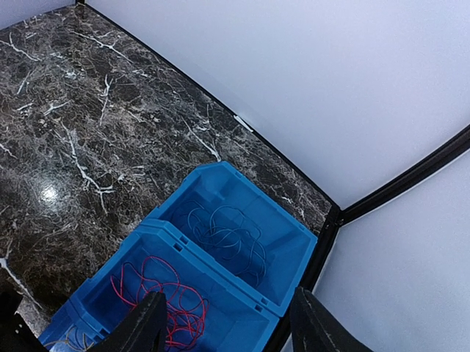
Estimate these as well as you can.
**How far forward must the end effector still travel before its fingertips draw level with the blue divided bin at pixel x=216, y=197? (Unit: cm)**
32.7cm.

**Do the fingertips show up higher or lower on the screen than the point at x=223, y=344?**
Higher.

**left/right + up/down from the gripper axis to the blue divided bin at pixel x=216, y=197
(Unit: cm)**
2.3cm to the left, 14.1cm down.

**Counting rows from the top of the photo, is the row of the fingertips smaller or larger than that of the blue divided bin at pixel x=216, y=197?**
Larger.

